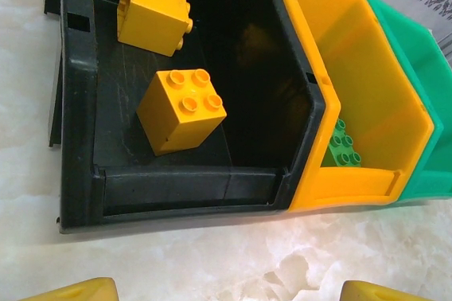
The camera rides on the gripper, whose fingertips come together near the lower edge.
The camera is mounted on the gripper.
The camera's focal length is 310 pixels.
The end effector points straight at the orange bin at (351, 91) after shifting 108 mm to the right and 22 mm up.
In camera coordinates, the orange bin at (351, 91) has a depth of 275 mm.
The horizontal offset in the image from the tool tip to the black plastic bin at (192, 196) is 18 mm to the left.
